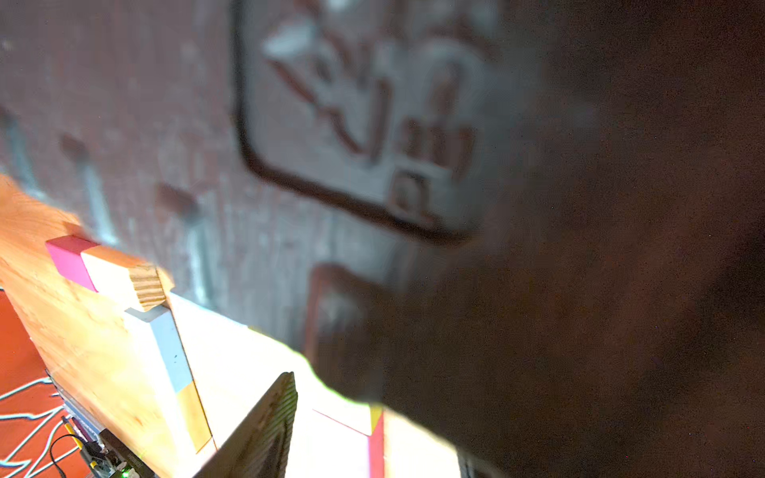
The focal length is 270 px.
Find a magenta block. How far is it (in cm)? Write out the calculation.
Location: (65, 247)
Opposite edges: (70, 280), (72, 236)
Apparent span = √((72 - 70)² + (280 - 236)²) = 44 px
Real span ≈ 3.2 cm
Depth = focal length × real span / apparent span = 270 × 3.2 / 44 = 19.6 cm
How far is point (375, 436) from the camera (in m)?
0.12
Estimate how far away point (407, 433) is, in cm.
11.9
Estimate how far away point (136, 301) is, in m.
0.17
